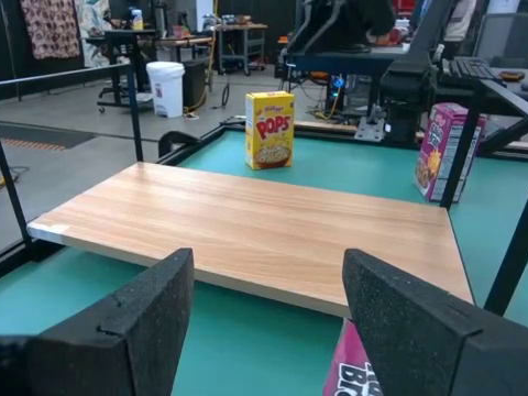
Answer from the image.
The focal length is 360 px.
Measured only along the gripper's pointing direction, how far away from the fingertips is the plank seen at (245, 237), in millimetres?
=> 211 mm.
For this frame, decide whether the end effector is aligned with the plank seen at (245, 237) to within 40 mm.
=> No.
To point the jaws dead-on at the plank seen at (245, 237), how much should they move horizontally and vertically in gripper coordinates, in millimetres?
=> Left: 3 mm, then down: 92 mm.
